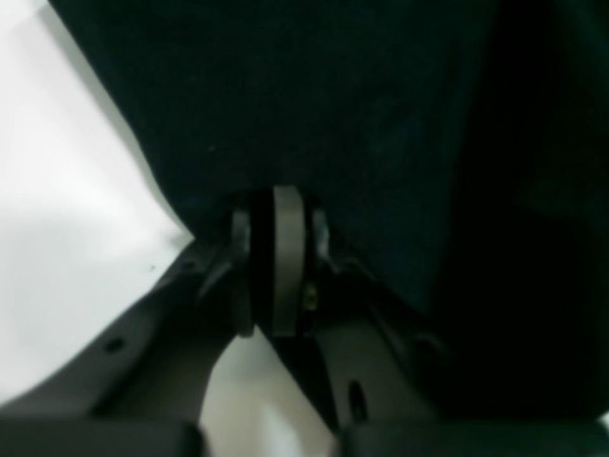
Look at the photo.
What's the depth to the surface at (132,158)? Around 116 millimeters.
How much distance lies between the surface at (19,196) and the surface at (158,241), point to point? Around 51 millimeters.
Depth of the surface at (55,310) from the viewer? Around 111 millimeters.
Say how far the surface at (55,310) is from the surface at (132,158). Around 59 millimeters.
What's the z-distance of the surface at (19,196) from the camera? Around 111 millimeters.
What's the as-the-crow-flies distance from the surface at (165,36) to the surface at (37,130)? Around 55 millimeters.
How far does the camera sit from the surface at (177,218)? Around 118 millimeters.
